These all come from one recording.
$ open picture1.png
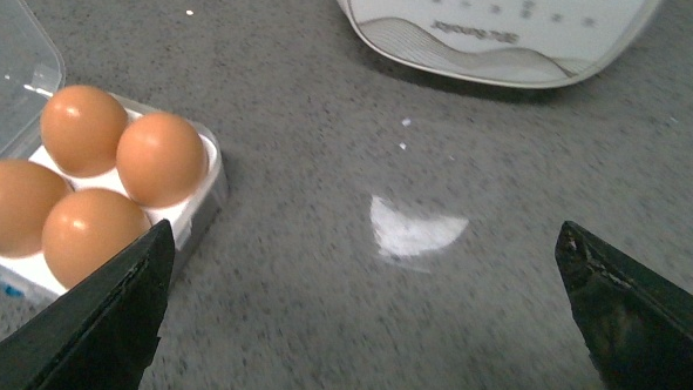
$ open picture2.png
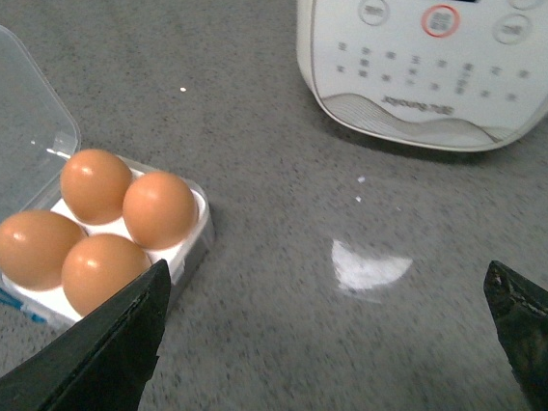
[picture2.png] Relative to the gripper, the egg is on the left.
